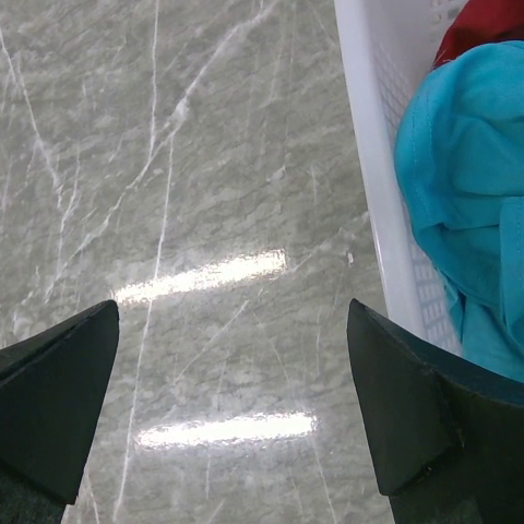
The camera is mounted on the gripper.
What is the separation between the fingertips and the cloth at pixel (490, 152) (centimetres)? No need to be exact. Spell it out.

sixteen centimetres

